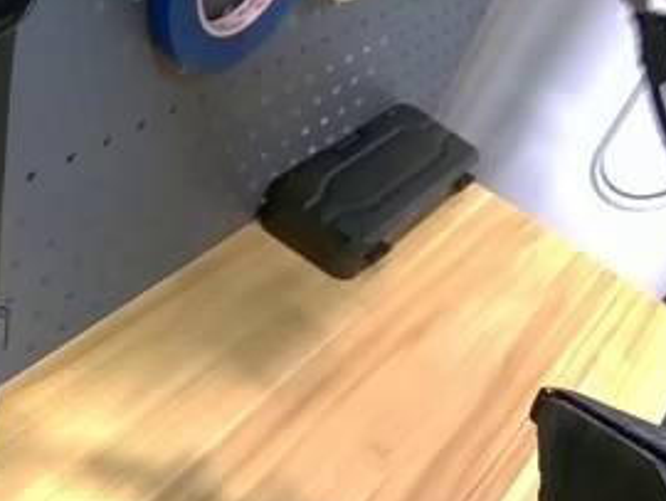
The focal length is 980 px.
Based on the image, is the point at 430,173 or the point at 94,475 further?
the point at 430,173

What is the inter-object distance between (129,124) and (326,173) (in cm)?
26.0

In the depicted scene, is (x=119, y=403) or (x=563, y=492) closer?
(x=563, y=492)

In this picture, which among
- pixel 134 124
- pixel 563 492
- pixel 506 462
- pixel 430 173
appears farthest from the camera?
pixel 430 173

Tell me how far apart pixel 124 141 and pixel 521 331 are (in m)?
0.338

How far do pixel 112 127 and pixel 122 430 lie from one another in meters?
0.168

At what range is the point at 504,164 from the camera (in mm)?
1171

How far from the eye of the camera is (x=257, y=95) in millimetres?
554

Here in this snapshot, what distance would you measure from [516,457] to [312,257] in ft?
0.619

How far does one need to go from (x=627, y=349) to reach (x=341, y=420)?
9.65 inches

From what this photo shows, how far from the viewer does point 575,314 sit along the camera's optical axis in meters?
0.714

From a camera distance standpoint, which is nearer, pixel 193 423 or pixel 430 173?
pixel 193 423

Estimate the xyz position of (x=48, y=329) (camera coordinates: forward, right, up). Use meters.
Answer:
(0.497, -0.150, -0.041)

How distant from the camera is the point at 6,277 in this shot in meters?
0.426

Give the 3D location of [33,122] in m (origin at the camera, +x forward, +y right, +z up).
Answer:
(0.376, -0.118, 0.050)

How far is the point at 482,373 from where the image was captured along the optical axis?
62.8cm

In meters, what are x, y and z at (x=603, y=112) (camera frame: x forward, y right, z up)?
(1.078, 0.279, 0.143)

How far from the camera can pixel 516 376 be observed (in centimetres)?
63.8

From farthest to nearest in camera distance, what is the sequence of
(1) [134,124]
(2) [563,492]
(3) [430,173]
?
(3) [430,173] > (1) [134,124] > (2) [563,492]

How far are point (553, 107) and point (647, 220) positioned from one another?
0.553 feet

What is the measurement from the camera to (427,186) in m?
0.726

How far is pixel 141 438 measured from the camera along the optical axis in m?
0.505

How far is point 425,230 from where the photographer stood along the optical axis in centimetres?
74.0
